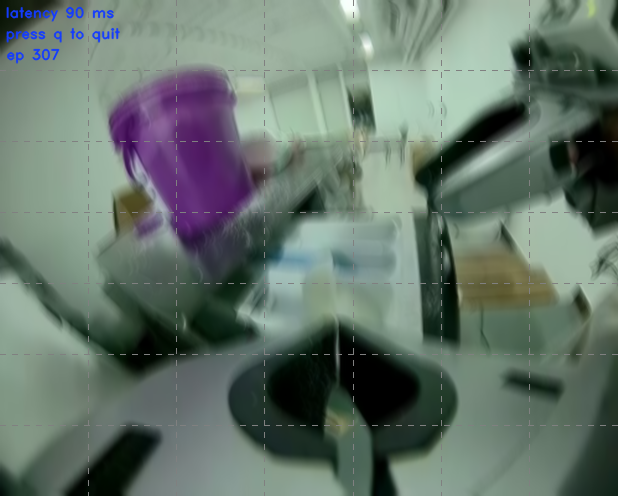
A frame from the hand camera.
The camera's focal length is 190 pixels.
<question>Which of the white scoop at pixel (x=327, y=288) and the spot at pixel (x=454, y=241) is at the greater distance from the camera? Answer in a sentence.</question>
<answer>Of the two, the white scoop at pixel (x=327, y=288) and the spot at pixel (x=454, y=241), the farther is the spot at pixel (x=454, y=241).</answer>
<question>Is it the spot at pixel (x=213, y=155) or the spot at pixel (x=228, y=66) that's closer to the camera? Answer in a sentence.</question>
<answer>Comparing the spot at pixel (x=213, y=155) and the spot at pixel (x=228, y=66), the smaller distance from the camera belongs to the spot at pixel (x=213, y=155).</answer>
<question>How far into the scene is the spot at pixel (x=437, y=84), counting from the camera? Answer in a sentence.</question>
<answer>The image puts the spot at pixel (x=437, y=84) at a depth of 2.24 m.</answer>
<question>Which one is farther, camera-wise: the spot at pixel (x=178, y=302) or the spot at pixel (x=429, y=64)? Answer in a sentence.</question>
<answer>Between the spot at pixel (x=178, y=302) and the spot at pixel (x=429, y=64), the one lying at greater depth is the spot at pixel (x=429, y=64).</answer>
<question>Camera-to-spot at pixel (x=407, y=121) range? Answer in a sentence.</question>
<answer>Measured from the camera, the spot at pixel (x=407, y=121) is 3.68 m away.</answer>
